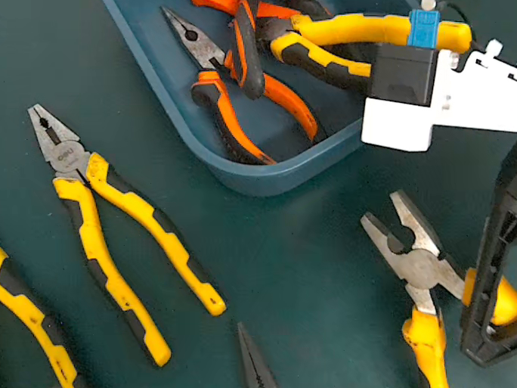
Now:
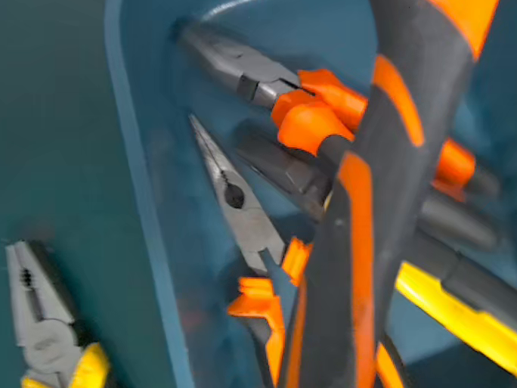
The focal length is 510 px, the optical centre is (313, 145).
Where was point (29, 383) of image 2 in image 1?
[58, 180]
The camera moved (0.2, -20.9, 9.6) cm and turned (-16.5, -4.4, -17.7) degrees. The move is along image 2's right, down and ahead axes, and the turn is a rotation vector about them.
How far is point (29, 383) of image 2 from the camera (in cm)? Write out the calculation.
Same point in image 1: (58, 180)
Lens distortion: small, but non-square pixels can throw off triangulation
Estimated depth ≈ 21.6 cm
